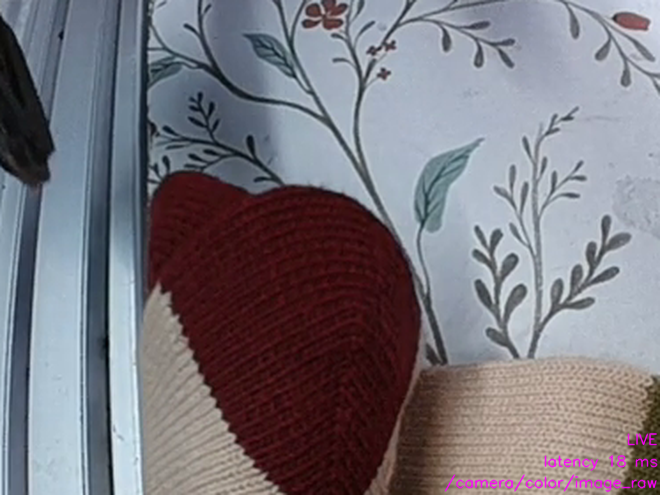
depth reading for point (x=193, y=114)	7.2 in
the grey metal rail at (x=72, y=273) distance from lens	6.7 in
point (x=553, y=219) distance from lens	5.3 in
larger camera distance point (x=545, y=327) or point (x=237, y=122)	Point (x=237, y=122)
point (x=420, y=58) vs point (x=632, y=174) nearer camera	Point (x=632, y=174)
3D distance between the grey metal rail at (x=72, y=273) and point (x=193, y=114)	2.5 in
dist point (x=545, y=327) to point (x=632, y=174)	1.8 in
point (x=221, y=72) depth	7.4 in
